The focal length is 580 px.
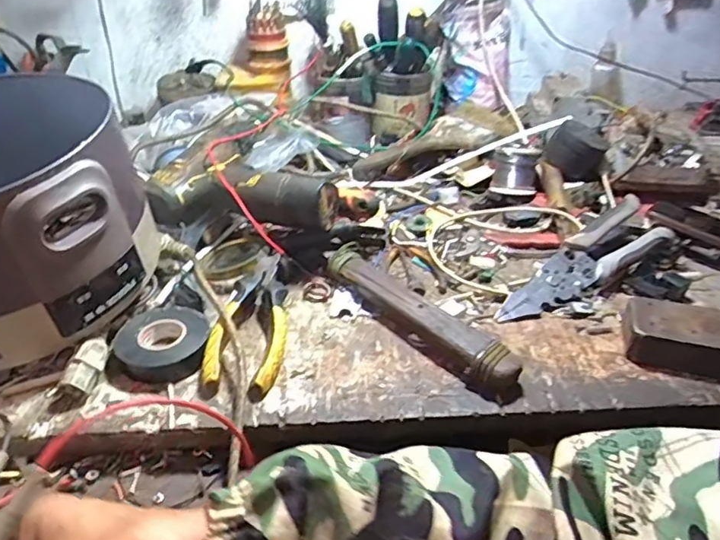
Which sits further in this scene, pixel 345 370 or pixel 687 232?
pixel 687 232

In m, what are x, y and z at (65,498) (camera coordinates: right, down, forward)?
(-0.146, 0.113, 0.288)

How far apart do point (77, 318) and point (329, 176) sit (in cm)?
35.7

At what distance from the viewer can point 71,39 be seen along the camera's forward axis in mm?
815

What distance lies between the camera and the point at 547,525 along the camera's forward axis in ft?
1.09

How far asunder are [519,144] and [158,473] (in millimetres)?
548

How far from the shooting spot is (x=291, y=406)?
43.5 cm

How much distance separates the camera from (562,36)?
0.85m

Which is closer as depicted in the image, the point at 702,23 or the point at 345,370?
the point at 345,370

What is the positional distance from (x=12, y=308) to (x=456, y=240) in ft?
1.35

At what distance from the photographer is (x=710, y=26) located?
884 mm

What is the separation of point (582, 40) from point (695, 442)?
693 millimetres

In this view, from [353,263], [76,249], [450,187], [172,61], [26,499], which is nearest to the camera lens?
[26,499]

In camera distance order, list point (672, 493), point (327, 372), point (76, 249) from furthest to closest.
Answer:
point (327, 372) > point (76, 249) > point (672, 493)

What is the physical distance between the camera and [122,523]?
0.894 ft

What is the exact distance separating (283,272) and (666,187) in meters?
0.47

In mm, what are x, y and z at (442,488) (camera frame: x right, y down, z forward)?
(48, 126, 340)

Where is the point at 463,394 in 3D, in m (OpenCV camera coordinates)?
(0.079, 0.095, 0.448)

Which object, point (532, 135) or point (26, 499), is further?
point (532, 135)

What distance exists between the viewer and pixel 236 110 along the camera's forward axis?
715 millimetres

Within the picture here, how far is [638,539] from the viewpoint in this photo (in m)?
0.31

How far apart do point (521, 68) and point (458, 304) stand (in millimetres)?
536

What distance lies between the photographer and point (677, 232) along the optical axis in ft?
1.96
